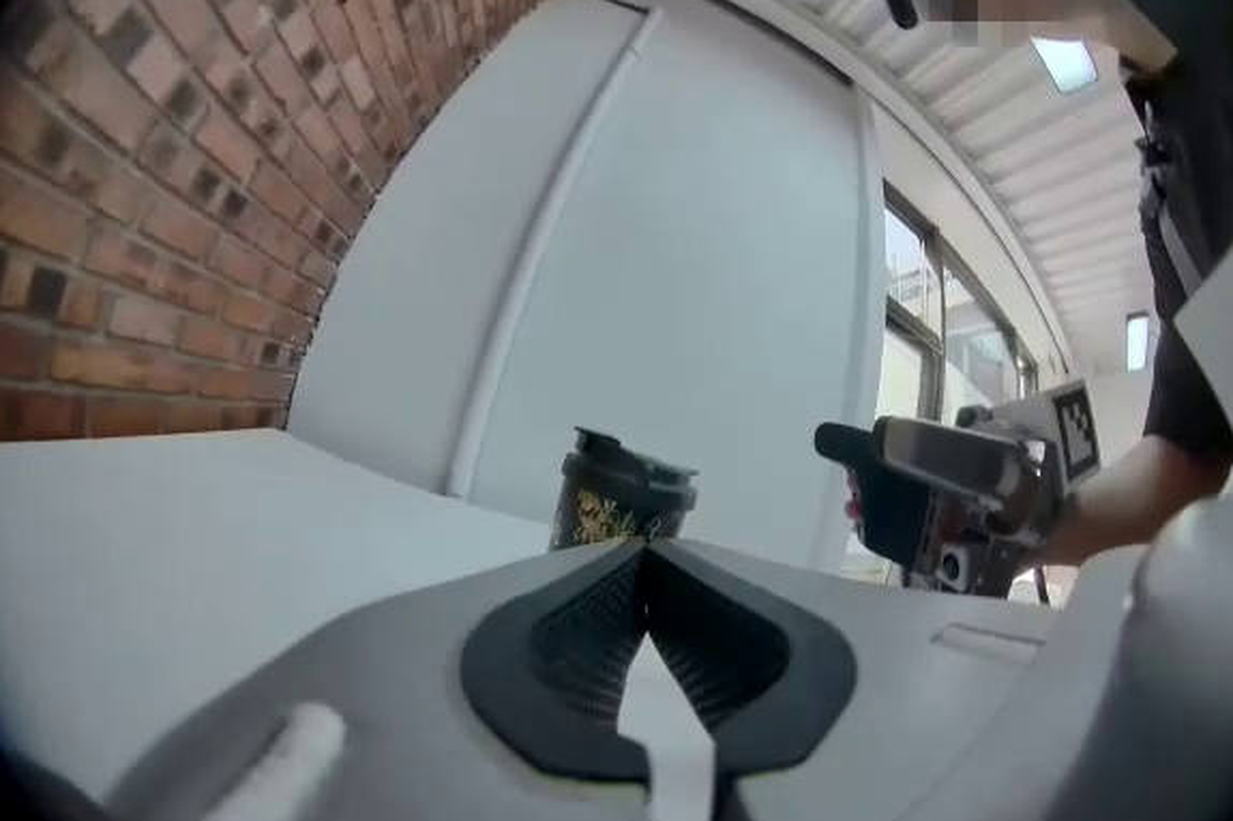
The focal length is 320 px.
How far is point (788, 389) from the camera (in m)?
0.765
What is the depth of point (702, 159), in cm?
75.5
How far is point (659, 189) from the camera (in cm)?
71.3
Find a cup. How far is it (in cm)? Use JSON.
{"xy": [622, 489], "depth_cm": 16.8}
